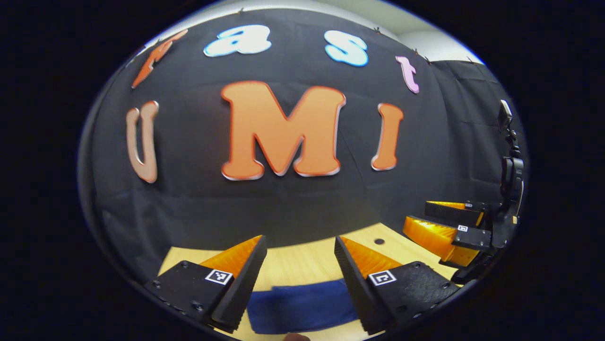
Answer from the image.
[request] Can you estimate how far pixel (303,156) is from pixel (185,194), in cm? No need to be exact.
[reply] approx. 44 centimetres
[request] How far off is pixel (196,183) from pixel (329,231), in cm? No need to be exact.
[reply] approx. 59 centimetres
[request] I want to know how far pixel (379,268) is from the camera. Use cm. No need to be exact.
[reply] approx. 7 centimetres
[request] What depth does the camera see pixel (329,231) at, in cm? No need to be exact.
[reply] approx. 65 centimetres
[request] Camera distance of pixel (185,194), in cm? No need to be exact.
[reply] approx. 41 centimetres
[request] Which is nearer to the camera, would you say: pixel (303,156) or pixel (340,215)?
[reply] pixel (303,156)
